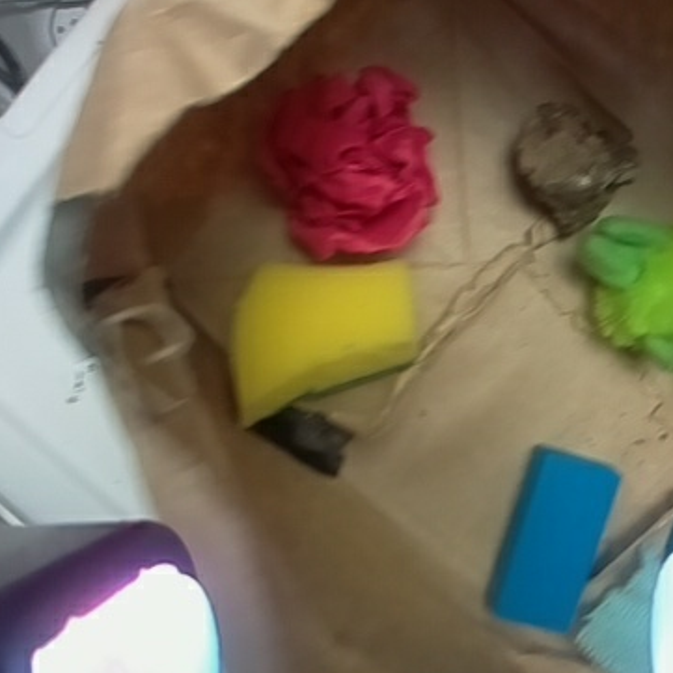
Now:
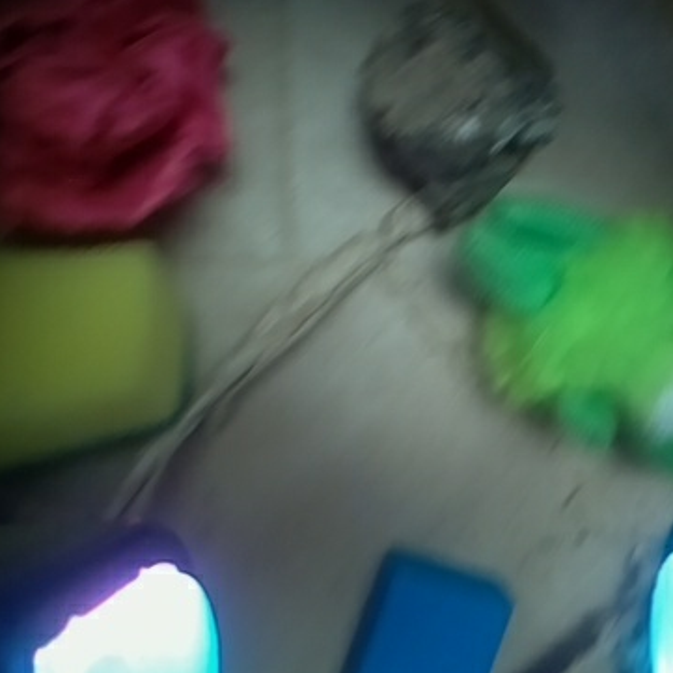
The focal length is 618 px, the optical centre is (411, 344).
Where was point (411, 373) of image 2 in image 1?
[547, 331]
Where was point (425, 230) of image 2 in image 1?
[554, 238]
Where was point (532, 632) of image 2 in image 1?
[633, 500]
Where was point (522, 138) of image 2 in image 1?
[616, 182]
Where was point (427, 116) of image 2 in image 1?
[560, 175]
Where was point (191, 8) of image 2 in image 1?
[404, 113]
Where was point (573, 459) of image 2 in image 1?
[656, 384]
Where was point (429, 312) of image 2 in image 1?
[557, 291]
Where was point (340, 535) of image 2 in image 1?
[507, 435]
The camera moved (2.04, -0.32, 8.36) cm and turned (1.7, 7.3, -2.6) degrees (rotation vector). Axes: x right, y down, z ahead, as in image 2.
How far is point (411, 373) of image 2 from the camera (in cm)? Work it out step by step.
In image 1: (547, 331)
Lens distortion: small
Without the rotation = (547, 331) rotated by (-1.7, -7.3, 2.6) degrees = (466, 354)
Shift in x = 466 - 411 = 55 px
Pixels from centre = 466 - 411 = 55 px
Depth = (focal length × move right - pixels from centre × move ahead) / shift = (618 × 2.04 - 55 × 8.36) / 55 = (1260.72 - 459.8) / 55 = 800.92 / 55 = 14.6 cm
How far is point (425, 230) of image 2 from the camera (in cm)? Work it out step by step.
In image 1: (554, 238)
Lens distortion: small
Without the rotation = (554, 238) rotated by (-1.7, -7.3, 2.6) degrees = (477, 264)
Shift in x = 477 - 425 = 52 px
Pixels from centre = 477 - 411 = 66 px
Depth = (focal length × move right - pixels from centre × move ahead) / shift = (618 × 2.04 - 66 × 8.36) / 52 = (1260.72 - 551.76) / 52 = 708.96 / 52 = 13.6 cm
